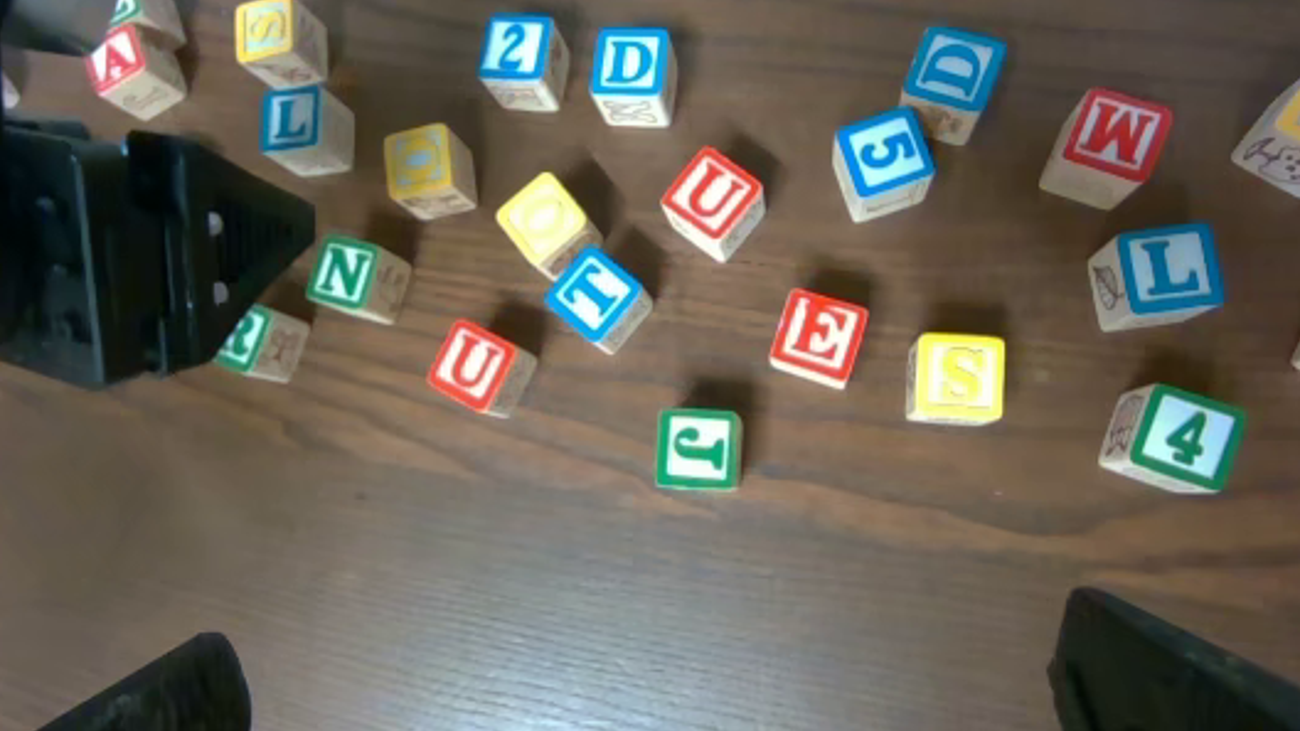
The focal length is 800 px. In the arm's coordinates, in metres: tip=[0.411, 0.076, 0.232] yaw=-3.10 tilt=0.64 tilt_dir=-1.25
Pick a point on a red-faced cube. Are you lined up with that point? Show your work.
Red-faced cube: pixel (821, 328)
Spot straight below the gripper: (745, 577)
Error right in the picture ≈ 0.032 m
Error up in the picture ≈ 0.094 m
Picture right, in the arm's axes = (cos(yaw), sin(yaw)) = (cos(-3.10), sin(-3.10)) = (-0.999, -0.042)
Picture up, in the arm's axes = (-sin(yaw), cos(yaw)) = (0.042, -0.999)
Move = error right × picture right + error up × picture up = 0.032 × (-0.999, -0.042) + 0.094 × (0.042, -0.999) = (-0.028, -0.095) m
New position = tip + move = (0.411, 0.076) + (-0.028, -0.095) = (0.383, -0.019) m
Length of the move = √((-0.028)² + (-0.095)²) = 0.099 m
Lined up (within 0.02 m)? 0.099 ≥ 0.02, so no
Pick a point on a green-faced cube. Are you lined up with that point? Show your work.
Green-faced cube: pixel (1170, 441)
Spot straight below the gripper: (745, 577)
Error right in the picture ≈ 0.147 m
Error up in the picture ≈ 0.049 m
Picture right, in the arm's axes = (cos(yaw), sin(yaw)) = (cos(-3.10), sin(-3.10)) = (-0.999, -0.042)
Picture up, in the arm's axes = (-sin(yaw), cos(yaw)) = (0.042, -0.999)
Move = error right × picture right + error up × picture up = 0.147 × (-0.999, -0.042) + 0.049 × (0.042, -0.999) = (-0.145, -0.055) m
New position = tip + move = (0.411, 0.076) + (-0.145, -0.055) = (0.266, 0.021) m
Length of the move = √((-0.145)² + (-0.055)²) = 0.155 m
Lined up (within 0.02 m)? 0.155 ≥ 0.02, so no
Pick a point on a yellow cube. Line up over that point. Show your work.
Yellow cube: pixel (954, 363)
Spot straight below the gripper: (745, 577)
Error right in the picture ≈ 0.078 m
Error up in the picture ≈ 0.079 m
Picture right, in the arm's axes = (cos(yaw), sin(yaw)) = (cos(-3.10), sin(-3.10)) = (-0.999, -0.042)
Picture up, in the arm's axes = (-sin(yaw), cos(yaw)) = (0.042, -0.999)
Move = error right × picture right + error up × picture up = 0.078 × (-0.999, -0.042) + 0.079 × (0.042, -0.999) = (-0.075, -0.082) m
New position = tip + move = (0.411, 0.076) + (-0.075, -0.082) = (0.336, -0.006) m
Length of the move = √((-0.075)² + (-0.082)²) = 0.111 m
Already lined up (within 0.02 m)? 0.111 ≥ 0.02, so no
